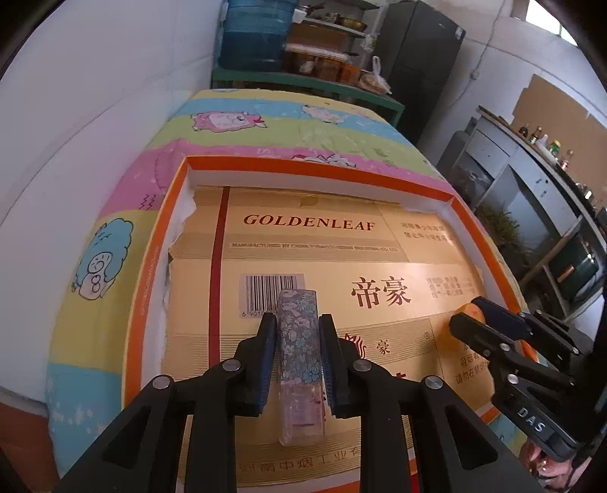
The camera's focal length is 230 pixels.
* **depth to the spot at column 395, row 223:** 218 millimetres
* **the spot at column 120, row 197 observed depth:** 170 millimetres
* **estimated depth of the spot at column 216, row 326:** 120 millimetres
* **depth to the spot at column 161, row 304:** 117 millimetres
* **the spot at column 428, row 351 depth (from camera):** 139 millimetres
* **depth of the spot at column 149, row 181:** 188 millimetres
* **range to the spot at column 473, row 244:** 213 millimetres
